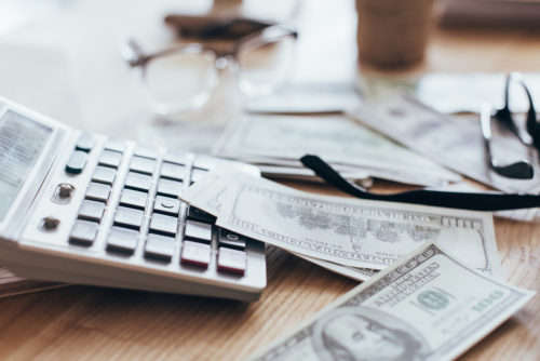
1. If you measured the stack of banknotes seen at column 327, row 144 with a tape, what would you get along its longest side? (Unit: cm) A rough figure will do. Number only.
15
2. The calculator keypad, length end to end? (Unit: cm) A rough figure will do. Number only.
10
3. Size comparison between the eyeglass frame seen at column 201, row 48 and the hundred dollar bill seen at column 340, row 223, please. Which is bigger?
hundred dollar bill
